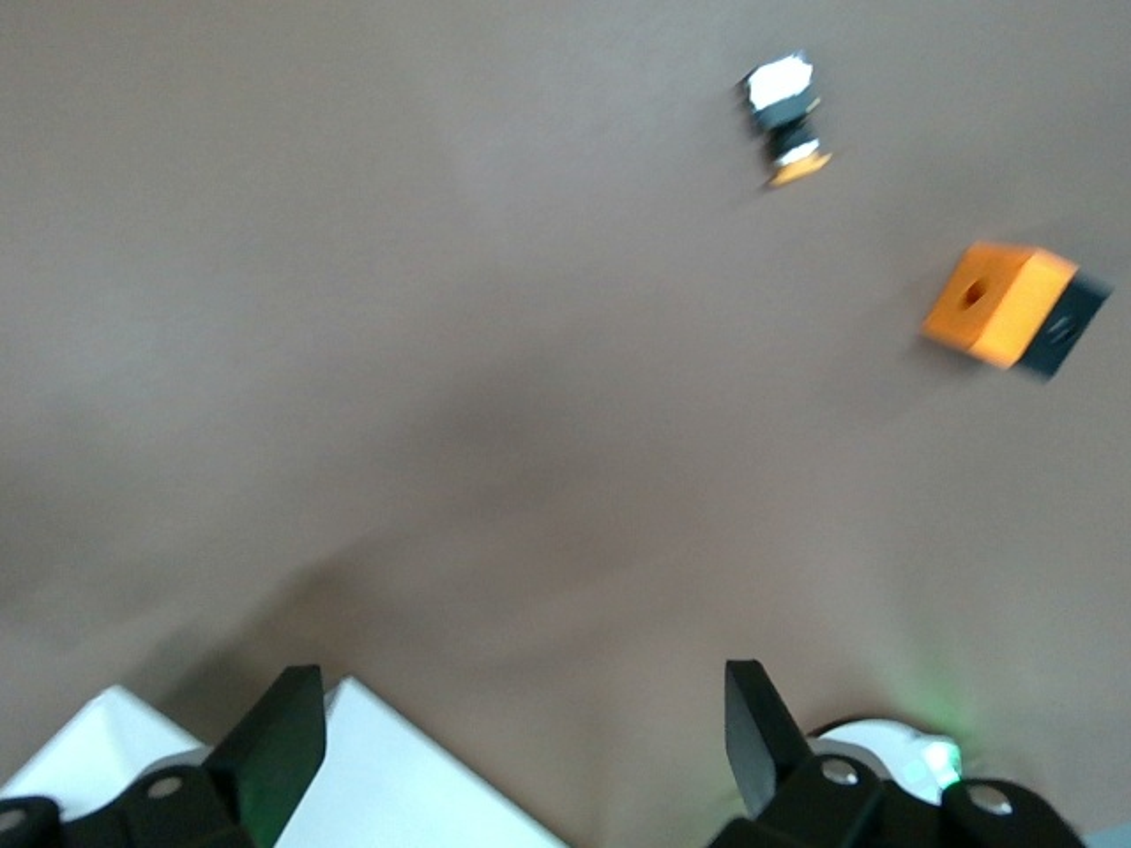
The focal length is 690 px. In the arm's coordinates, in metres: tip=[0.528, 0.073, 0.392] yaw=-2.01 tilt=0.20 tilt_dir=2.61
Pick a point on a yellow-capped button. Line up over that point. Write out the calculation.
Yellow-capped button: pixel (787, 126)
Where the gripper would land: (559, 346)
Gap right in the image ≈ 0.158 m
Gap up in the image ≈ 0.157 m
Image right, in the arm's axes = (cos(yaw), sin(yaw)) = (cos(-2.01), sin(-2.01)) = (-0.425, -0.905)
Image up, in the arm's axes = (-sin(yaw), cos(yaw)) = (0.905, -0.425)
Move = gap right × image right + gap up × image up = 0.158 × (-0.425, -0.905) + 0.157 × (0.905, -0.425) = (0.075, -0.210) m
Goal = tip + move = (0.528, 0.073) + (0.075, -0.210) = (0.603, -0.137) m
Distance to move = √(0.075² + (-0.210)²) = 0.223 m
Lined up to begin with (within 0.02 m)? 0.223 ≥ 0.02, so no
